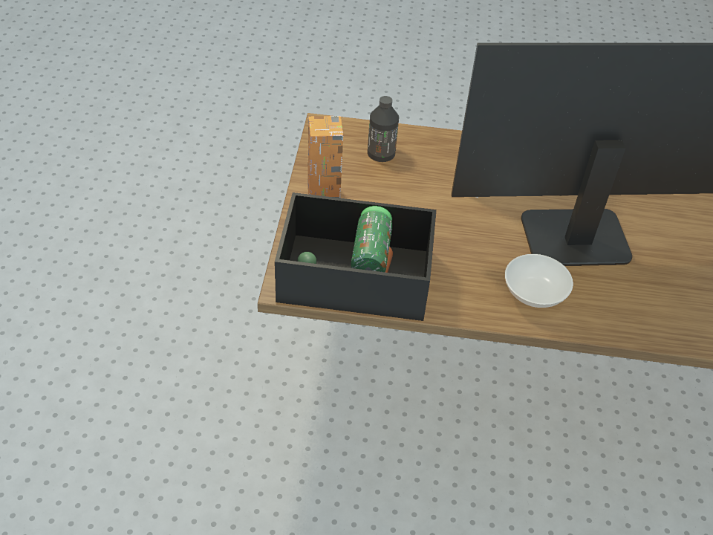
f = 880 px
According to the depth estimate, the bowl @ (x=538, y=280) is 1.84 meters from the camera.
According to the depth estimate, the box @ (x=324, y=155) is 1.86 meters from the camera.
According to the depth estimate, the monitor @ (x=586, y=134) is 1.72 meters from the camera.
